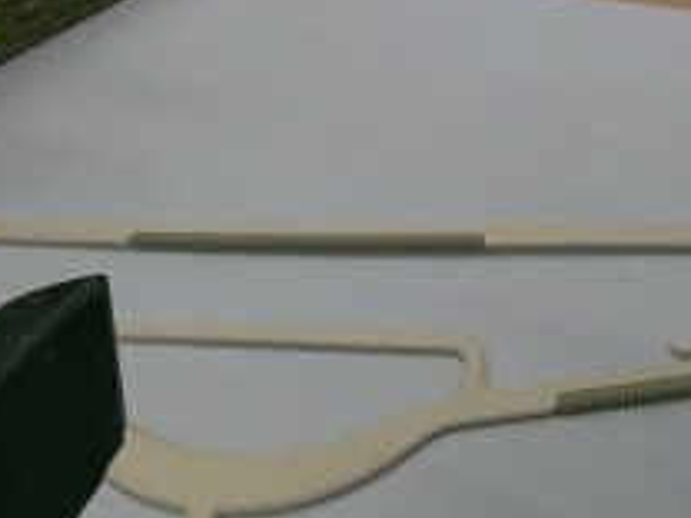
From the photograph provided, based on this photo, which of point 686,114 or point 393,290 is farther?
point 686,114

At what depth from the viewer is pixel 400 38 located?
1.367ft

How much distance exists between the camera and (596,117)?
32.7cm

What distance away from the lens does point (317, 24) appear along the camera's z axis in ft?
1.47

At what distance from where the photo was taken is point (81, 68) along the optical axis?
45.1cm

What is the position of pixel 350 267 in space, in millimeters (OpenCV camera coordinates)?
(2, 3, 278)

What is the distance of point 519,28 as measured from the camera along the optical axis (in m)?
0.40

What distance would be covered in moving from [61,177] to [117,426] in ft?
0.97

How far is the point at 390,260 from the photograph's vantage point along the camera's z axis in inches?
10.95

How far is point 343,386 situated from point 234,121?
186 millimetres

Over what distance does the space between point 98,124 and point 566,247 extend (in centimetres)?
25.8

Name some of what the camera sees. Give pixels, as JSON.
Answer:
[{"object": "table hanger", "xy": [350, 337]}]

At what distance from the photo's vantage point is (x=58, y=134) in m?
0.39

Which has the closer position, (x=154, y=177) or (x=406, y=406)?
(x=406, y=406)

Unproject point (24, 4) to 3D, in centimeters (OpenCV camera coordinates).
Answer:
(-20.3, -16.2, 46.9)

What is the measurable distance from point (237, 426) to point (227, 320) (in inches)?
1.90

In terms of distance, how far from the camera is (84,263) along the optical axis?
0.31m

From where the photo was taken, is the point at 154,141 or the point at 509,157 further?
the point at 154,141
